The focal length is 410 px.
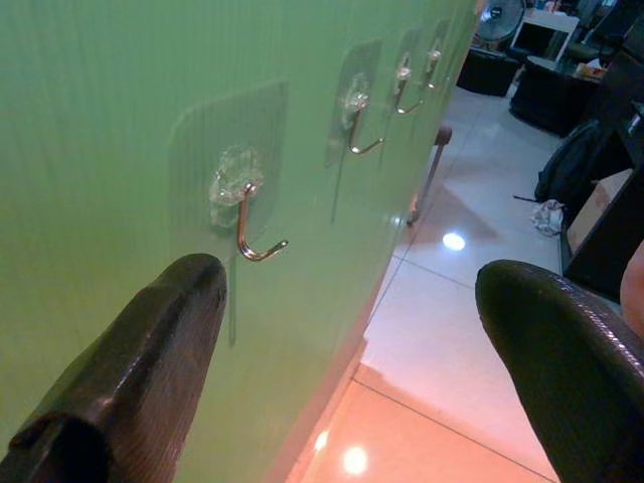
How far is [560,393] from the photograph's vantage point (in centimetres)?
7.2

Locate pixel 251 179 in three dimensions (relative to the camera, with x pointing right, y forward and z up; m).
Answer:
(-0.025, 0.137, 0.021)

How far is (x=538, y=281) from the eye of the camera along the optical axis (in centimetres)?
8.2

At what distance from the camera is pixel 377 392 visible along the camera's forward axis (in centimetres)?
96.8

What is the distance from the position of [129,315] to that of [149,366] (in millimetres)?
12

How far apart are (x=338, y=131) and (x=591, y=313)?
0.516ft

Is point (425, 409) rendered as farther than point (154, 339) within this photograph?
Yes

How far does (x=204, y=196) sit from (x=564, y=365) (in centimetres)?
9.7

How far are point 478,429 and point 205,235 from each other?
1005 millimetres

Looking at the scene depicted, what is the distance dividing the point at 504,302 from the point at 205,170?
0.08 metres

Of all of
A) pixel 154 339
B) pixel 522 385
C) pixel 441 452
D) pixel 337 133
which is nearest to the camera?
pixel 154 339

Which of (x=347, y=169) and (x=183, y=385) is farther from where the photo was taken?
(x=347, y=169)

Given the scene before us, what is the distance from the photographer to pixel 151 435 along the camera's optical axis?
2.45 inches

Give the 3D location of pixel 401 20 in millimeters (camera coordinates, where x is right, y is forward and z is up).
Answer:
(44, 234, 127)

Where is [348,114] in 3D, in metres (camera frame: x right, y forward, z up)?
(0.012, 0.208, 0.065)

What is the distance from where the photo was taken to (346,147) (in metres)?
0.23

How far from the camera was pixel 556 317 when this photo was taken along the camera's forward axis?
0.241 ft

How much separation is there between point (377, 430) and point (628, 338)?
911 millimetres

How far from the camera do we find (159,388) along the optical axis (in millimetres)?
63

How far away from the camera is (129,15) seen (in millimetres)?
73

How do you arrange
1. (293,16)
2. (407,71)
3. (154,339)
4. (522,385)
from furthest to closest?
1. (407,71)
2. (293,16)
3. (522,385)
4. (154,339)

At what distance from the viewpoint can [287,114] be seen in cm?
14.6
